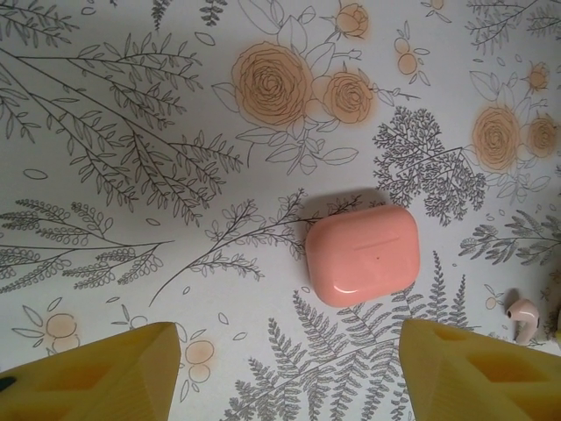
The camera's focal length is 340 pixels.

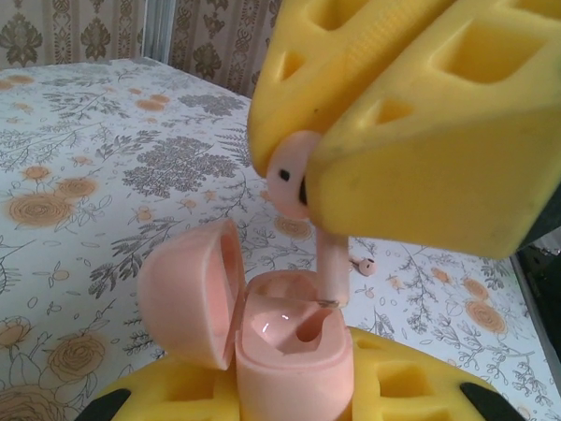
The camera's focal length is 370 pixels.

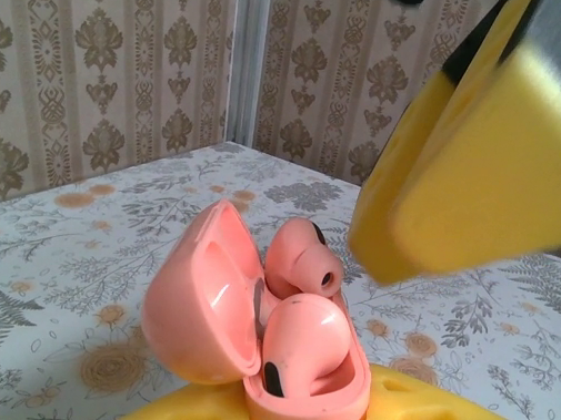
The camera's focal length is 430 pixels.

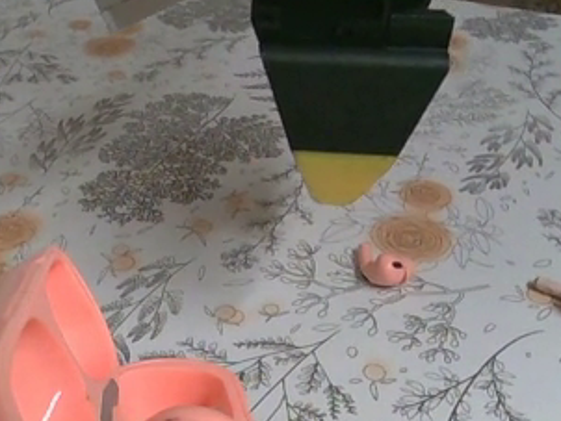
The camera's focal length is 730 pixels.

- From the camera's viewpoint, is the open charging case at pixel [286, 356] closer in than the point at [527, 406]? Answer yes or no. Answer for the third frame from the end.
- Yes
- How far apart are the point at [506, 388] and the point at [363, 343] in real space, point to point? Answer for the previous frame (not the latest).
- 11.6 cm
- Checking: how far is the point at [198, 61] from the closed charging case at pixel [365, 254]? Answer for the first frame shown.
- 11.6 cm
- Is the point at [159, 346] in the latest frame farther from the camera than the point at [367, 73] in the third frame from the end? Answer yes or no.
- Yes
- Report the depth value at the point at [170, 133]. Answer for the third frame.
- 71.5 cm
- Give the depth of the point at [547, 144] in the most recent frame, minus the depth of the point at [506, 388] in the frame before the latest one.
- 13.1 cm
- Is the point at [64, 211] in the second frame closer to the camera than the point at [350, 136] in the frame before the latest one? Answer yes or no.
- Yes
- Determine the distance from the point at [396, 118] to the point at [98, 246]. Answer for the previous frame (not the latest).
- 48.1 cm
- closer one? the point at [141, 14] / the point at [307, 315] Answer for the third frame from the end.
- The point at [307, 315]
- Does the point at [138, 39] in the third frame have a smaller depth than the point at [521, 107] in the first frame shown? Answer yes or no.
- No
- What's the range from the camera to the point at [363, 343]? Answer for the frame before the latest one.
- 35.2 cm
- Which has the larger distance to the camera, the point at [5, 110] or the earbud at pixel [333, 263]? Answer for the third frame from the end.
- The point at [5, 110]
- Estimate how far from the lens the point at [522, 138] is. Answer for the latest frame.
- 46.2 cm
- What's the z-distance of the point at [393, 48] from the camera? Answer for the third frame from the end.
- 6.4 cm
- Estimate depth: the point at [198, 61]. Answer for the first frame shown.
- 15.1 cm
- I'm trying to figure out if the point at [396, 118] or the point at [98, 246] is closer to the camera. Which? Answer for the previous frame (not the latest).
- The point at [98, 246]
